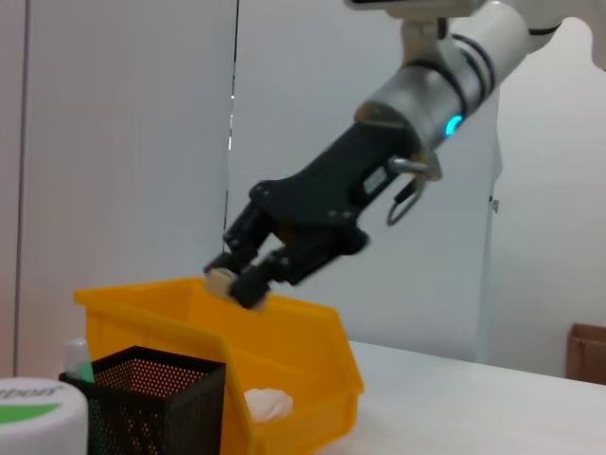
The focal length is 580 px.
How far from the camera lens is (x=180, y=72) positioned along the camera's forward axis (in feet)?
2.620

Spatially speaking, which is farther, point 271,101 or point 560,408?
point 271,101

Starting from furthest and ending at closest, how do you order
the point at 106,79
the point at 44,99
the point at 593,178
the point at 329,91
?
1. the point at 593,178
2. the point at 329,91
3. the point at 106,79
4. the point at 44,99

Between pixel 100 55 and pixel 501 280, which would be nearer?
pixel 100 55

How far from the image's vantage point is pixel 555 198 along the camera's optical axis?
2.241 meters

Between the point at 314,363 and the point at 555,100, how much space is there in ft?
6.721

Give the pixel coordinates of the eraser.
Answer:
(221, 279)

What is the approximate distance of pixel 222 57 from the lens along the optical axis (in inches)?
35.41

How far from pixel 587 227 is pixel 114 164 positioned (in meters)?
2.025

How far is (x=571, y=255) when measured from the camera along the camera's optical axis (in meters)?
2.243

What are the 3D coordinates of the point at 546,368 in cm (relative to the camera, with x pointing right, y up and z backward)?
(98.8, -54.6, -230.1)

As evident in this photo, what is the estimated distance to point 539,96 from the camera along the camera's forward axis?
2.227m

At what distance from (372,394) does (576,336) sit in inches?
74.92

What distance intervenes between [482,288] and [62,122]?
624 mm

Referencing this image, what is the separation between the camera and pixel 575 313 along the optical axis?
2258 millimetres

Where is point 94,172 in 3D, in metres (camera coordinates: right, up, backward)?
(-0.228, 0.065, -0.656)

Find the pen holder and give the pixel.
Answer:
[155,403]

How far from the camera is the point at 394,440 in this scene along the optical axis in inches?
20.85

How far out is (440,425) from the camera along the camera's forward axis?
1.875ft
